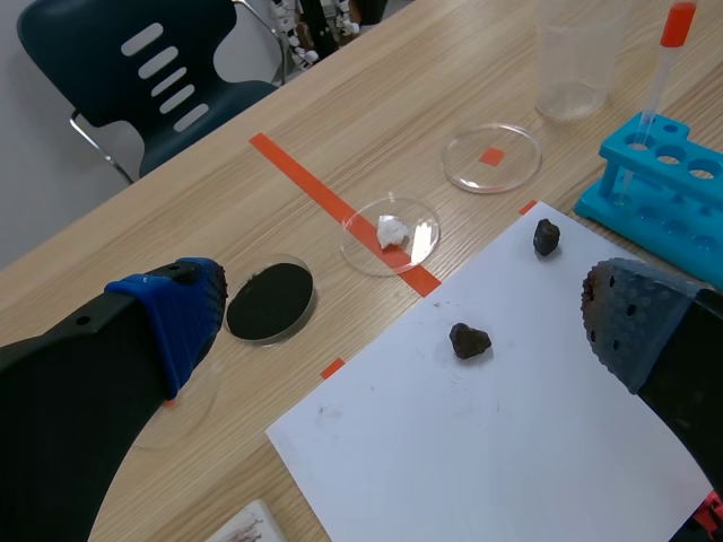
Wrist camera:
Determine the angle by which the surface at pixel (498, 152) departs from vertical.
around 90 deg

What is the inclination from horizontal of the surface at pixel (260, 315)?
around 3 deg

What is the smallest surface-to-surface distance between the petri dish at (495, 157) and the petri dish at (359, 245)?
around 0.034 m

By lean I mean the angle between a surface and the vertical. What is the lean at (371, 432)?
around 90 deg

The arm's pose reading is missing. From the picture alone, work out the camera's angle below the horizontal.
around 52 deg

